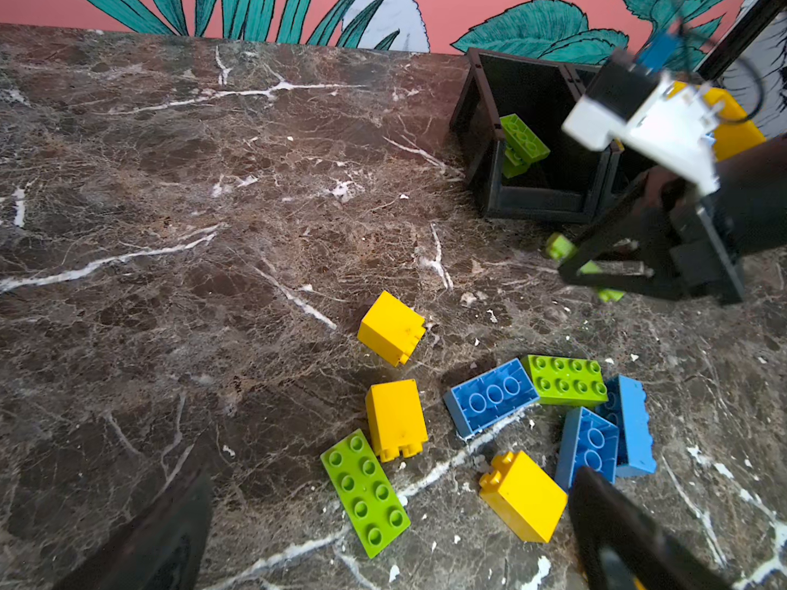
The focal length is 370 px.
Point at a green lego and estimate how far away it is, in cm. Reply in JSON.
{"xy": [370, 501], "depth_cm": 23.3}
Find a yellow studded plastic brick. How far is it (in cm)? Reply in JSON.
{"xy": [391, 331], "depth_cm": 27.2}
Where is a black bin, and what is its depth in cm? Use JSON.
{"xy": [568, 186], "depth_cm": 40.2}
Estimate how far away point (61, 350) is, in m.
0.25
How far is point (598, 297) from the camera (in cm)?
36.7
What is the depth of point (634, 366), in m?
0.33
